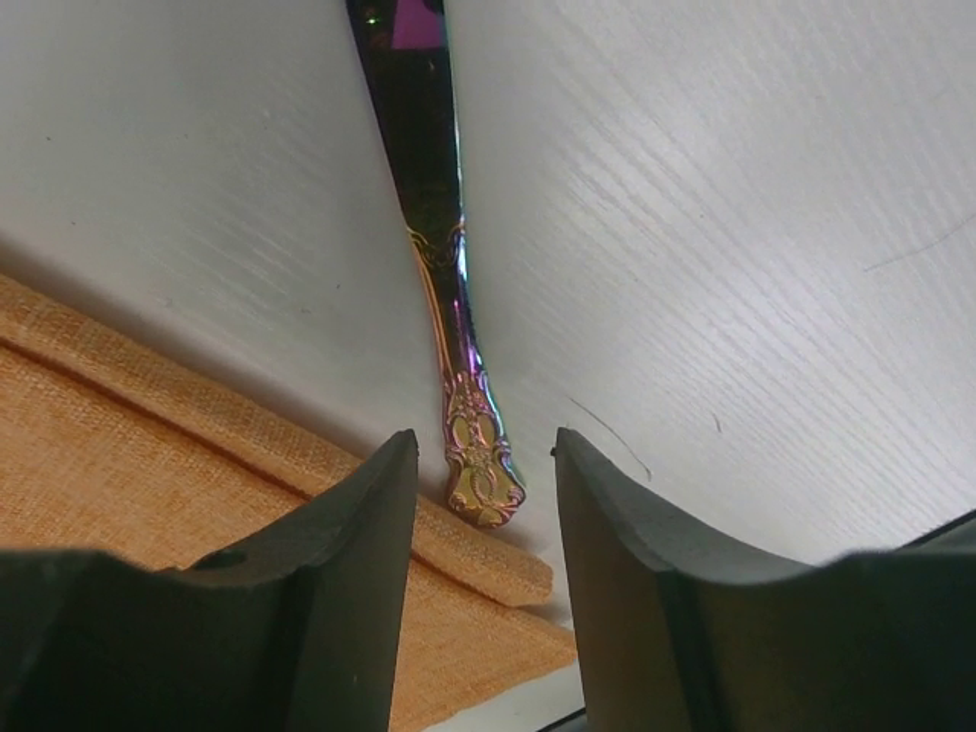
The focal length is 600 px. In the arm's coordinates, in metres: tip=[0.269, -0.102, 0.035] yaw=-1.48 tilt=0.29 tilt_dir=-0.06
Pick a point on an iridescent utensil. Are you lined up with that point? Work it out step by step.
Iridescent utensil: at (401, 34)
Spot straight below the gripper: (481, 387)
Gap right in the picture ≈ -0.014 m
Gap up in the picture ≈ 0.089 m
Picture right, in the arm's axes = (cos(yaw), sin(yaw)) = (cos(-1.48), sin(-1.48)) = (0.091, -0.996)
Picture up, in the arm's axes = (-sin(yaw), cos(yaw)) = (0.996, 0.091)
Move = gap right × picture right + gap up × picture up = -0.014 × (0.091, -0.996) + 0.089 × (0.996, 0.091) = (0.087, 0.022) m
New position = tip + move = (0.269, -0.102) + (0.087, 0.022) = (0.356, -0.080) m
Length of the move = √(0.087² + 0.022²) = 0.090 m
Lined up (within 0.02 m)? 0.090 ≥ 0.02, so no
